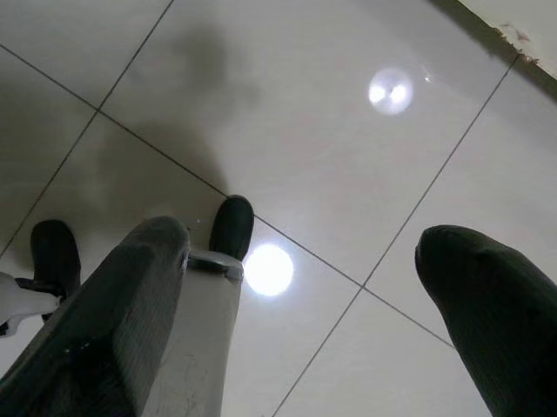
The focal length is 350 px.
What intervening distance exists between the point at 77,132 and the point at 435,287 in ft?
2.116

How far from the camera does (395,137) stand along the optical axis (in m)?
0.629

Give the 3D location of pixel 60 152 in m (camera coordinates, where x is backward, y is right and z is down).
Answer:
(-0.594, -0.375, -0.089)

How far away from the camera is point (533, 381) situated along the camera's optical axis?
0.062m

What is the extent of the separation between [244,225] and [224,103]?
0.216 m

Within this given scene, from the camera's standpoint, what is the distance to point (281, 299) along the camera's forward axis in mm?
653

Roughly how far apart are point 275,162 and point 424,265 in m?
0.526

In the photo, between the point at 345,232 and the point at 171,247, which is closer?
the point at 171,247

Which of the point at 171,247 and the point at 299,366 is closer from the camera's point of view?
the point at 171,247

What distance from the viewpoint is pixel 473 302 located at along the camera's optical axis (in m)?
0.077

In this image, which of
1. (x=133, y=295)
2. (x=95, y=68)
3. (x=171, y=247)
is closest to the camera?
(x=133, y=295)

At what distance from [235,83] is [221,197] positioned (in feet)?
0.663

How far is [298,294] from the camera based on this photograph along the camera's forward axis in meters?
0.652

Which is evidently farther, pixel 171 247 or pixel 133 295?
pixel 171 247

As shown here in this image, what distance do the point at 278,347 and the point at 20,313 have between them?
0.416 m

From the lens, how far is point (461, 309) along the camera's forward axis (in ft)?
0.268

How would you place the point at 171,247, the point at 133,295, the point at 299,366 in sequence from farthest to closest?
1. the point at 299,366
2. the point at 171,247
3. the point at 133,295

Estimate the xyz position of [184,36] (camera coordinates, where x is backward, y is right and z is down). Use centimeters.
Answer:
(-58.3, -15.8, -28.2)

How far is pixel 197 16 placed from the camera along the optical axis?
582mm

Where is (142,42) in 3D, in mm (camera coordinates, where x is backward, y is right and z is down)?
(-577, -228, -270)

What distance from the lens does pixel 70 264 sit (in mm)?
598

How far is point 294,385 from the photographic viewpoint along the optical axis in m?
0.673

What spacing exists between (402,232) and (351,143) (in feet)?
0.624
